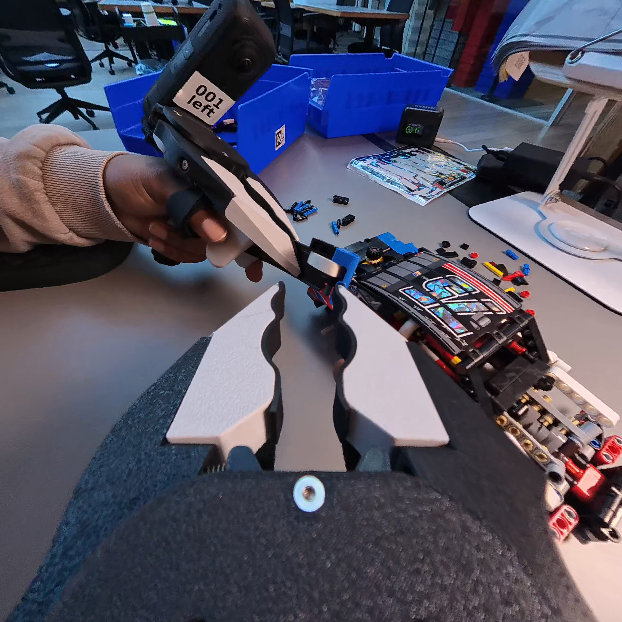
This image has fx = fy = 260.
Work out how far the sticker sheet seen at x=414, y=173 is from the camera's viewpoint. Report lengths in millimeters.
438
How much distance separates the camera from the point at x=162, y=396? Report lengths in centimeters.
7.2
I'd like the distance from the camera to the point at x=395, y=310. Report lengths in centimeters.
17.5
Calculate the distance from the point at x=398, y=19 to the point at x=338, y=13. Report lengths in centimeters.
65.2
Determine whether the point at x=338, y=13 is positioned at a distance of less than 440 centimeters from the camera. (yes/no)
Yes.
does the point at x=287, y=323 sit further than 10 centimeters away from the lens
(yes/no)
Yes.
